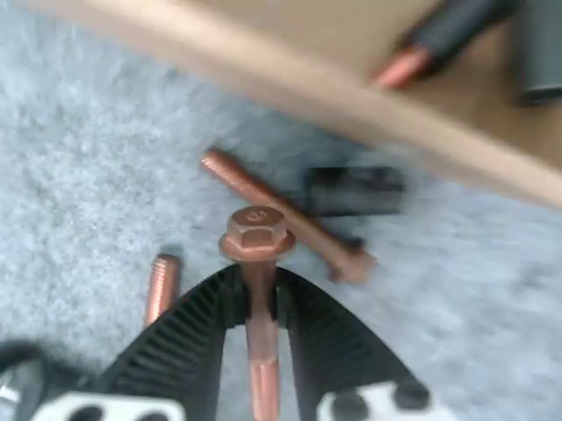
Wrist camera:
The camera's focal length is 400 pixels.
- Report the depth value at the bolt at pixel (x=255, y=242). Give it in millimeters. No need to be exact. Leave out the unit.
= 111
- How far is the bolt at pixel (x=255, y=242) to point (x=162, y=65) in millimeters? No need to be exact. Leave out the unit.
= 71
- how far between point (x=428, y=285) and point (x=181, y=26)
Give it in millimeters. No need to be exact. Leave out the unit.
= 143
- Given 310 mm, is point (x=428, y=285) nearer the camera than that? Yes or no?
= yes
